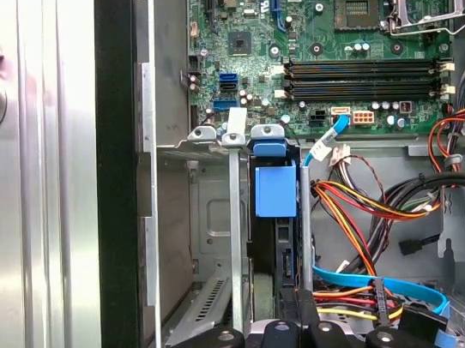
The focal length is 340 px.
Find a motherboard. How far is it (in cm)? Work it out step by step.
Position in the image: (292, 45)
Opposite edges: (189, 51), (450, 51)
Size in the image = 450 − 189 = 261 px
Real size ≈ 24.6 cm
Depth = focal length × real size ÷ size in the image = 340 × 24.6 ÷ 261 = 32.0 cm
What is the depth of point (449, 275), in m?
0.328
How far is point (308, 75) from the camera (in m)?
0.312
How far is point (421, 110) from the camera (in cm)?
31.7
